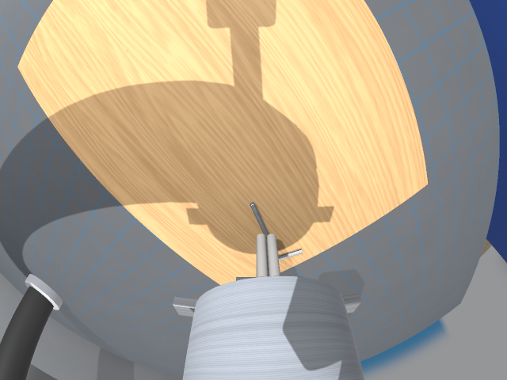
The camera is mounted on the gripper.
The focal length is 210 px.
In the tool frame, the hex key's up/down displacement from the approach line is 4 mm up.
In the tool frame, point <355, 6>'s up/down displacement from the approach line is 153 mm up.
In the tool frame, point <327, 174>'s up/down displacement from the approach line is 47 mm up.
